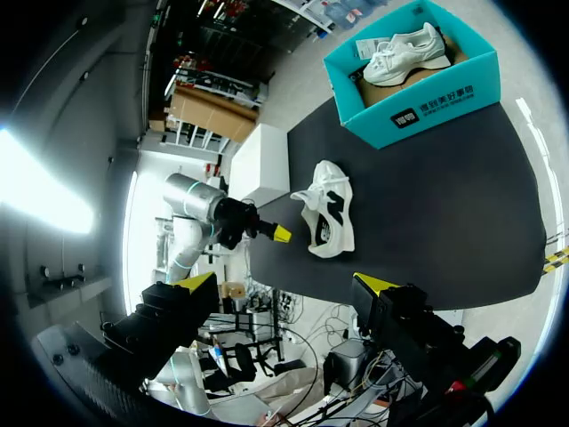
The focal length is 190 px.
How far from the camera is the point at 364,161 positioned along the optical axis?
48.5cm

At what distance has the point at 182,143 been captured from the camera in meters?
4.353

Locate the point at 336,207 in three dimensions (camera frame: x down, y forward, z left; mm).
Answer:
(-6, 490, -134)

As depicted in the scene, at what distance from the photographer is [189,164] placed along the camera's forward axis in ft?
15.120

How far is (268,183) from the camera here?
0.711 metres

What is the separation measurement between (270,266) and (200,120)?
353.7 cm

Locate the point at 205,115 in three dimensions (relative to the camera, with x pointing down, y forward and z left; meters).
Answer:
(-1.820, 3.059, 1.544)

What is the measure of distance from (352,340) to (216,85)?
402.3 cm

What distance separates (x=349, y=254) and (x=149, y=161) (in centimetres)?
533.9

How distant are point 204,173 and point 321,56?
415.0 centimetres

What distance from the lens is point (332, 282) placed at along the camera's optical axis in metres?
0.532

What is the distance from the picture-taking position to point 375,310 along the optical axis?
7.4cm

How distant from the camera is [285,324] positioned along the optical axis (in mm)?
1853

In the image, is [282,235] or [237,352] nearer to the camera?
[282,235]

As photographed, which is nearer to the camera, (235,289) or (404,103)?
(404,103)

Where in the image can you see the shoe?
[327,218]

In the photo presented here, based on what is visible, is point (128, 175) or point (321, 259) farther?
point (128, 175)

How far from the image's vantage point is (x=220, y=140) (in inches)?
192.29
